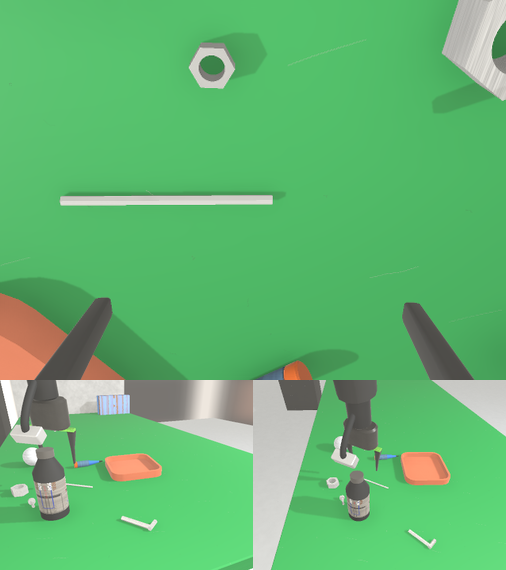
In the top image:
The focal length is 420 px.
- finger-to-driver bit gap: 7.2 centimetres.
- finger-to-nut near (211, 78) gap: 7.5 centimetres.
